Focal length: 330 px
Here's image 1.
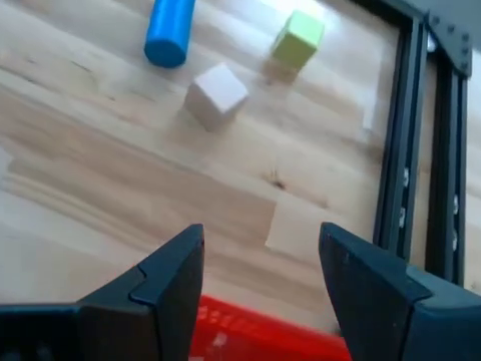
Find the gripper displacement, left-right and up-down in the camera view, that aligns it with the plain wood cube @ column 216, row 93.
left by 2.4cm, up by 3.4cm
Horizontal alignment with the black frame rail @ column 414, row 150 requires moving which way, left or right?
right
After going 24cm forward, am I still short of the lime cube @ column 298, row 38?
no
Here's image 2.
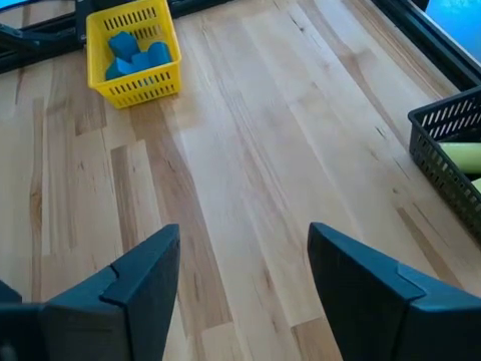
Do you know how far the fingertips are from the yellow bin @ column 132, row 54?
42.5cm
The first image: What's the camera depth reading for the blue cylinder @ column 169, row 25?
22.5cm
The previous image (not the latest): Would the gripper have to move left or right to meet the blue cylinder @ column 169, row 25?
left
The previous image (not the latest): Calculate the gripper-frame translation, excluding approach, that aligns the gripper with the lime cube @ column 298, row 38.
right by 3.9cm, up by 7.1cm
